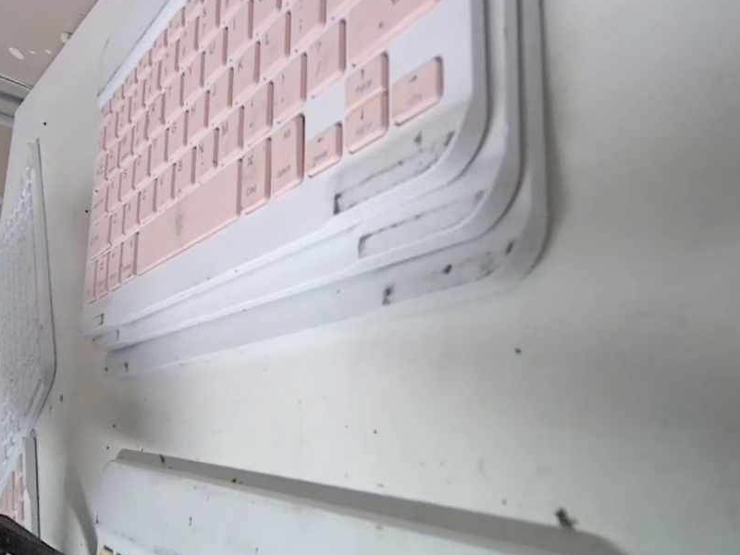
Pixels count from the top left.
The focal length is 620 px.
The spot at (440, 229) has a depth from the camera of 134 millimetres.
In the real scene, the spot at (406, 209) and the spot at (291, 550) are separated by 89 millimetres, point to point.
Comparing how far the spot at (366, 61) and the spot at (573, 44) are from the camera, the farther is the spot at (366, 61).
From where the picture was taken, the spot at (289, 507) is about 167 millimetres away.
Weighing the spot at (291, 550) against the spot at (406, 209) for camera distance, the nearer is the spot at (406, 209).
The distance between the lens and the spot at (372, 239) is 150 millimetres.
As the crow flies, the spot at (366, 61) to the spot at (440, 229) is 48 millimetres.
